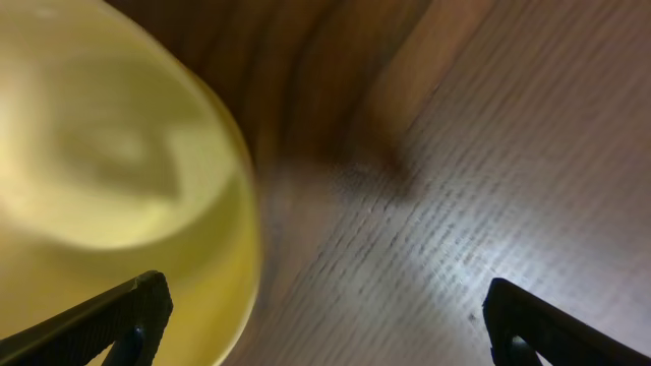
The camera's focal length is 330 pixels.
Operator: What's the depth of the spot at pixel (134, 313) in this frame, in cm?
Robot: 8.0 cm
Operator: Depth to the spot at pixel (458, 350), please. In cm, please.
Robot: 14.0 cm
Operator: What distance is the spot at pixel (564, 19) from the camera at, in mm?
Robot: 101 mm
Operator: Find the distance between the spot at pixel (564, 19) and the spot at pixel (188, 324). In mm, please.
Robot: 177 mm
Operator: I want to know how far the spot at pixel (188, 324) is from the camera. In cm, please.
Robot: 14.0 cm
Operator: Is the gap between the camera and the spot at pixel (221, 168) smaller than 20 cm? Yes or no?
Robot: Yes
